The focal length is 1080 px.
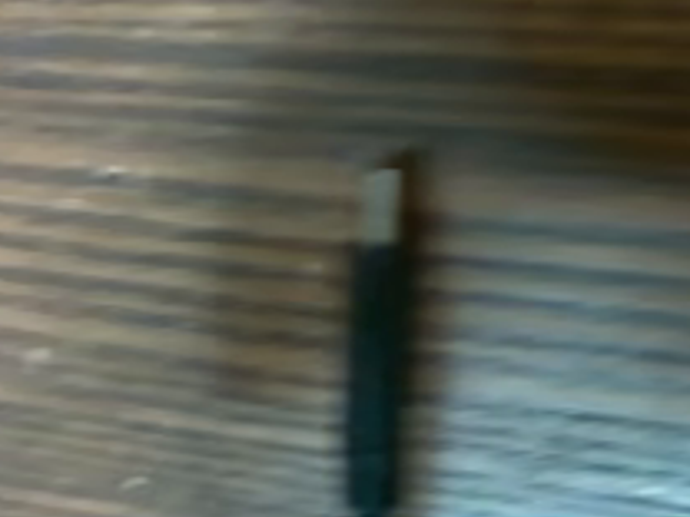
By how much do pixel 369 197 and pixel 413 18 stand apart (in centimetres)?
1.9

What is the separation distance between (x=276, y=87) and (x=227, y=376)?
34 millimetres

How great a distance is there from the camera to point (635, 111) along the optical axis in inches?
3.95

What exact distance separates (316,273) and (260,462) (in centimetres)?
2.5

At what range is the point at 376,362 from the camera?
0.379ft

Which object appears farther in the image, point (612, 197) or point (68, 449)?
point (68, 449)

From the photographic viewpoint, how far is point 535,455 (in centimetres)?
11.5

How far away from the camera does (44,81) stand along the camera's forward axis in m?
0.121

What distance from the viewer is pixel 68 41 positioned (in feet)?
0.390

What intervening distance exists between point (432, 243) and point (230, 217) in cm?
2.2

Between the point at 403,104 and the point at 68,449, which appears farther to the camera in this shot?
the point at 68,449

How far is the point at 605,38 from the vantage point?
0.099 meters

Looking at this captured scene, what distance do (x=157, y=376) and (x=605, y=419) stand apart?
51mm

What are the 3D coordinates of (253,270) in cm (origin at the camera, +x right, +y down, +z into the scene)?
(-0.9, 0.1, 12.0)

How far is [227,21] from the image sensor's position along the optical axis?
11.2 centimetres

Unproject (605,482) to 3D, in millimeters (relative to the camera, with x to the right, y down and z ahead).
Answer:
(28, 24, 113)

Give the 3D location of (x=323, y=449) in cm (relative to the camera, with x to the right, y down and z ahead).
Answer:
(-0.2, 2.2, 12.4)

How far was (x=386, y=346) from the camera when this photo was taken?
115 mm

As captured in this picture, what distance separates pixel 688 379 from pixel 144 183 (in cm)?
6.1

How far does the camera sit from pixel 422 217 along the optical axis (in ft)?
0.364
